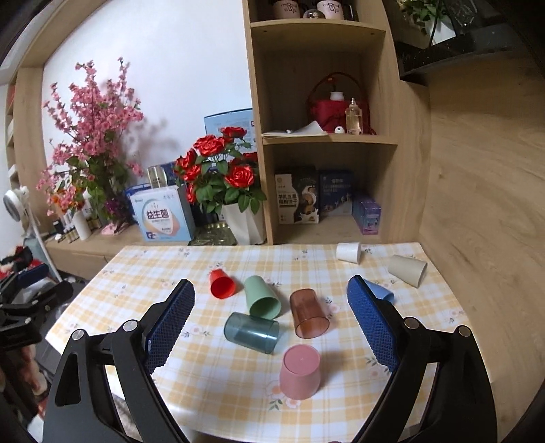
As far as I can tell, the beige cup at (408, 270) is 46cm from the camera.
The distance between the lens and the red rose pot at (244, 223) is 72cm.
Point (272, 106) and the pink cup at (300, 371) are 93cm apart.
The actual distance between the blue cup at (382, 292) and the beige cup at (408, 270) is close to 15cm.
Measured point to point, the white cup at (348, 252) and point (354, 355) are 31cm apart.
The distance from the camera to the pink cup at (300, 371) comes out to 24cm.
The estimated depth of the checked tablecloth at (211, 368) from the camera is 34cm.
Looking at the red cup at (222, 284) and the blue cup at (382, 292), the camera sits closer to the blue cup.
